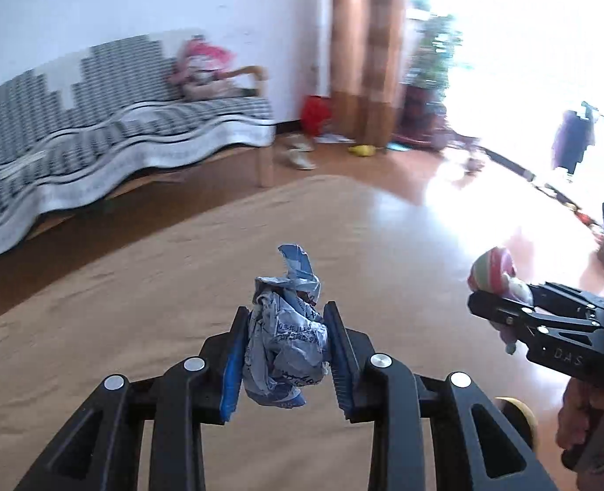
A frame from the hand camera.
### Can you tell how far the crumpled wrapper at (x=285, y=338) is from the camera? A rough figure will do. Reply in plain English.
As far as I can tell, the crumpled wrapper at (x=285, y=338) is 100 millimeters from the camera.

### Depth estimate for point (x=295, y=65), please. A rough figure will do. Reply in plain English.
In this image, the depth of point (x=295, y=65) is roughly 1938 millimeters.

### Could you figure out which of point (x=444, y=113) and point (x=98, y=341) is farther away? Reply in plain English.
Between point (x=444, y=113) and point (x=98, y=341), the greater distance from the camera belongs to point (x=444, y=113).

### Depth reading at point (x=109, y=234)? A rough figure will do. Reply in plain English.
Measured from the camera, point (x=109, y=234) is 1051 millimeters away.

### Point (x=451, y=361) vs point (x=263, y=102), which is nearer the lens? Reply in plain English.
Weighing point (x=451, y=361) against point (x=263, y=102) for camera distance, the nearer is point (x=451, y=361).

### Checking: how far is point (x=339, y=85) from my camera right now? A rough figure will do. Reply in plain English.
The camera sees point (x=339, y=85) at a depth of 1984 millimeters.

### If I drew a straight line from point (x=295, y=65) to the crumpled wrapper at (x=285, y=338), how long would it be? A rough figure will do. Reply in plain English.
Straight-line distance, point (x=295, y=65) to the crumpled wrapper at (x=285, y=338): 2419 millimeters.

